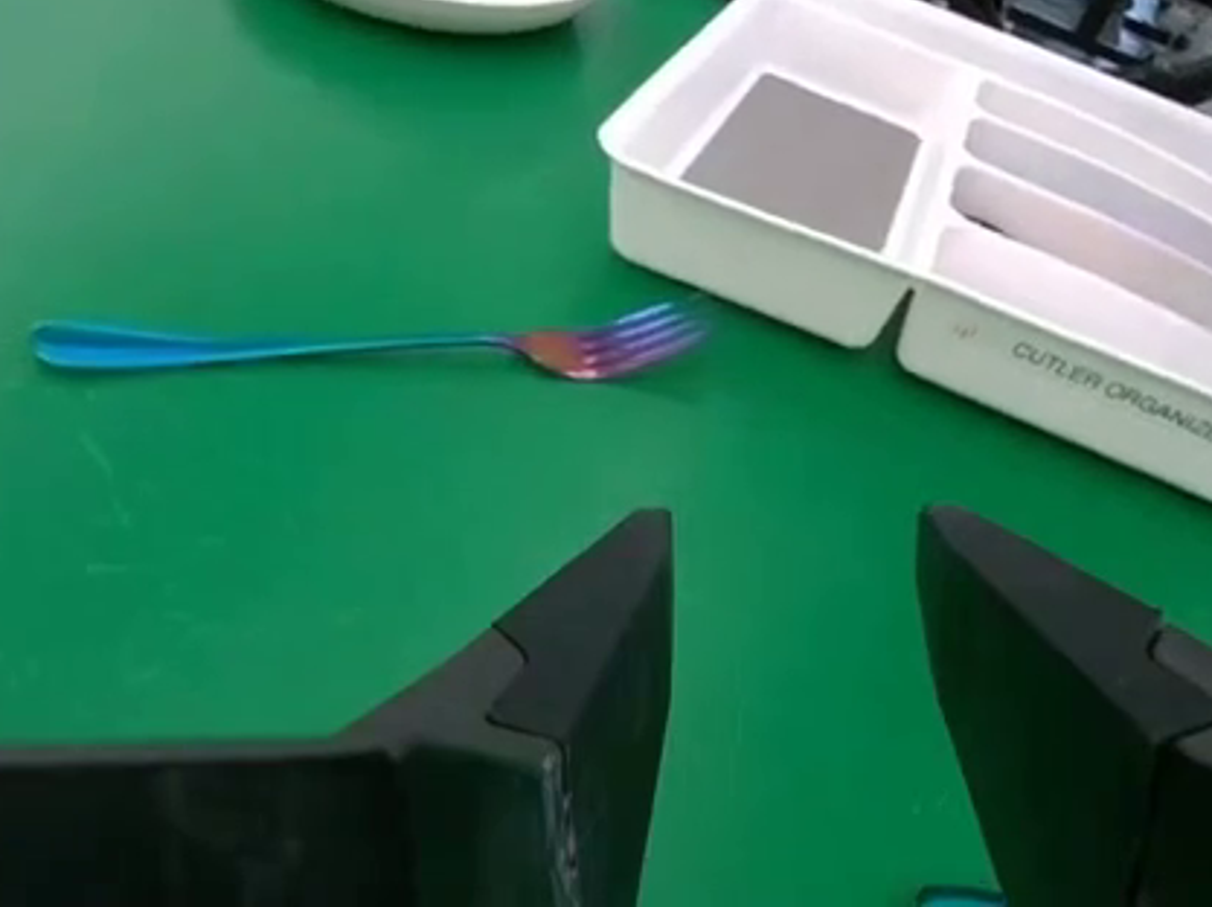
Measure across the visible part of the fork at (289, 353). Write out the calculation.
True size ≈ 20.0 cm
Endpoints: (42, 362), (699, 340)
Apparent size = √((699 − 42)² + (362 − 340)²) = 657 px
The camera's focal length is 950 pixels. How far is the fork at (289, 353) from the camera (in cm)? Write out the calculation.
Depth = focal length × true size ÷ apparent size = 950 × 20.0 ÷ 657 = 28.9 cm
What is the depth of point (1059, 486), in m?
0.345
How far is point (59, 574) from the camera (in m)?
0.220
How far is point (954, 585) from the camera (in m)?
0.091
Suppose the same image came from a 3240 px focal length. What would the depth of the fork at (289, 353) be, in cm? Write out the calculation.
Depth = focal length × true size ÷ apparent size = 3240 × 20.0 ÷ 657 = 98.6 cm
